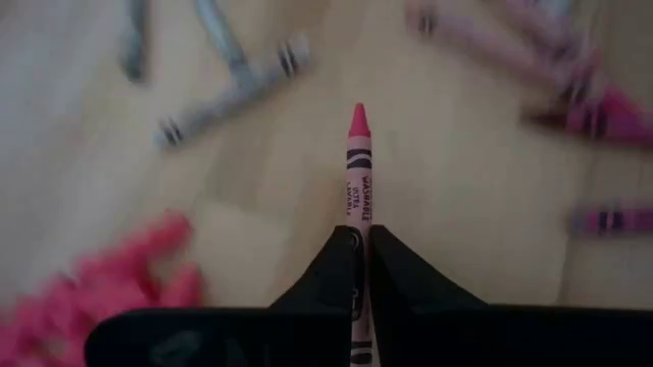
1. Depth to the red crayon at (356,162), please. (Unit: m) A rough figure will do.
0.10 meters
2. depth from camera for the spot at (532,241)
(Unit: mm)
110 millimeters
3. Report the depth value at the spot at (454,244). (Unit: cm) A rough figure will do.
11 centimeters
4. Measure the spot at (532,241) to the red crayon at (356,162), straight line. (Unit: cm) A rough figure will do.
6 centimeters
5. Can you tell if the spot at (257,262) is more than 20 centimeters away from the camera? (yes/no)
no
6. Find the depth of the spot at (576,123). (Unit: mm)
112 millimeters
